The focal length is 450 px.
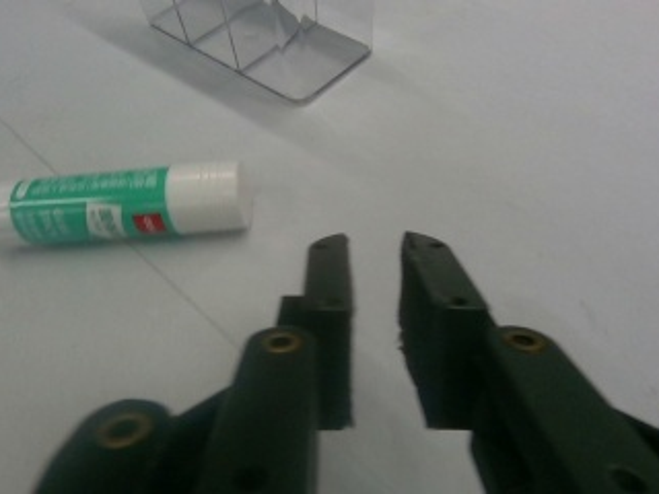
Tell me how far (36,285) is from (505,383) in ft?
0.563

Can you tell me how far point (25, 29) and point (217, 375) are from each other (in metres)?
0.257

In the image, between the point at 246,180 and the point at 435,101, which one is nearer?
the point at 246,180

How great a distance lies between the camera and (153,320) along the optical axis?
6.19 inches

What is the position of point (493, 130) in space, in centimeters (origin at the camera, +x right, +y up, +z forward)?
(7.3, 5.2, 19.9)

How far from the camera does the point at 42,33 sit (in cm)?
26.4

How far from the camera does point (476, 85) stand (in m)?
0.217

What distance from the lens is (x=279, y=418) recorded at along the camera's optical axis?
0.056 meters

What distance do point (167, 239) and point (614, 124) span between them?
199mm

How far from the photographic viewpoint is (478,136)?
0.649 ft

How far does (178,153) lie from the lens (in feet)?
0.665

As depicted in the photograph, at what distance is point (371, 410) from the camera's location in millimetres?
136

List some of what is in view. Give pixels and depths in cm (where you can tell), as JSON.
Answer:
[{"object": "glue stick", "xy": [108, 202], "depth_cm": 15.8}, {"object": "clear box", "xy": [260, 42]}]

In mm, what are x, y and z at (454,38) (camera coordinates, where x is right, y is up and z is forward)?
(67, 113, 239)

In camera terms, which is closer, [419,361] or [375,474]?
[419,361]

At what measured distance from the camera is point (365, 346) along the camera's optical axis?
14.8 centimetres

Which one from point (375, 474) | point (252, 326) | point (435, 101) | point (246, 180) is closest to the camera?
point (375, 474)

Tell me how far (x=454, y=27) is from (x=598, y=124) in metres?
0.096
